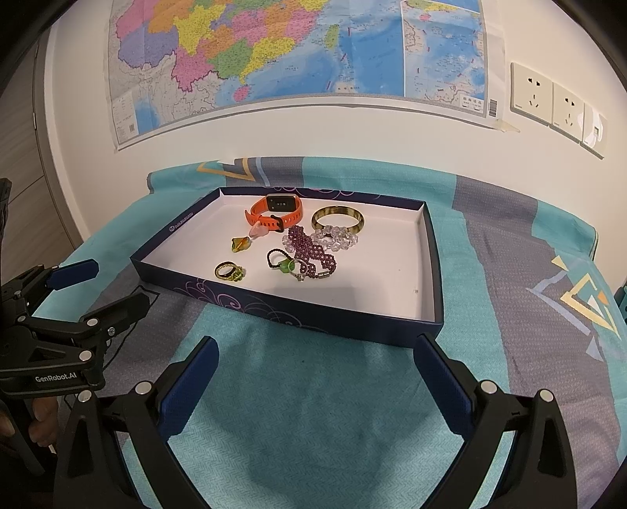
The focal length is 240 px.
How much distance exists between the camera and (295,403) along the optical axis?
13.2cm

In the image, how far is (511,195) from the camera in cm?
28.4

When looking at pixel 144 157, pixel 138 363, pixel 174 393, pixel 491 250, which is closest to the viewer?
pixel 174 393

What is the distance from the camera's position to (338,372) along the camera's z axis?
147 millimetres

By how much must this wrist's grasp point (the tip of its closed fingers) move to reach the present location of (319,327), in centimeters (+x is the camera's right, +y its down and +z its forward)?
(0.2, 0.4, 3.8)

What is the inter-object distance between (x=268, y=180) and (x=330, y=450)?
1.368ft

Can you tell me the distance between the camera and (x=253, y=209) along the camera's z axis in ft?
0.967

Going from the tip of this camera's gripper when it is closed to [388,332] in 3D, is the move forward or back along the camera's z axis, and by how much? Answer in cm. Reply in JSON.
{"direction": "forward", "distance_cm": 2.0}

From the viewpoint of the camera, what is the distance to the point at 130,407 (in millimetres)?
49

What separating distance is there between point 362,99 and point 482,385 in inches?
15.12

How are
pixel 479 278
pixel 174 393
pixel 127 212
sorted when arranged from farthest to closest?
pixel 127 212 → pixel 479 278 → pixel 174 393

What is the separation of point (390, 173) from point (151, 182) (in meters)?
0.565

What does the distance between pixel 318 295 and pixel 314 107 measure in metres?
0.312

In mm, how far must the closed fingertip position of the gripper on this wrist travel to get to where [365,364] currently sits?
47

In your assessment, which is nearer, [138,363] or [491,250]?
[138,363]

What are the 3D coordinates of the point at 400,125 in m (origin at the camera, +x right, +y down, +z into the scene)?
(0.132, -0.224, 0.305)

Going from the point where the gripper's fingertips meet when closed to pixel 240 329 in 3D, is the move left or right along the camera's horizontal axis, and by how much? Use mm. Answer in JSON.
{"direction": "left", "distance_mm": 59}

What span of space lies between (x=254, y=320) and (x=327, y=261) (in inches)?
3.40

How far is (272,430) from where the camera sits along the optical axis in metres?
0.119

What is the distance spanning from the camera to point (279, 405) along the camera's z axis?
0.431 ft

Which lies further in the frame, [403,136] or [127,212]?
[127,212]

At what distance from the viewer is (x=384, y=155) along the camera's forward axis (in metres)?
0.344

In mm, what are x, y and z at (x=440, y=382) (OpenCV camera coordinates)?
(49, 43, 77)

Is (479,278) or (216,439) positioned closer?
(216,439)

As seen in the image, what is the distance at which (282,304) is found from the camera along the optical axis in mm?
161

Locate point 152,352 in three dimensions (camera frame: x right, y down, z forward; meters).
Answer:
(-0.134, 0.068, 0.157)

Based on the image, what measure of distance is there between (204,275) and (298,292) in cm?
10.1
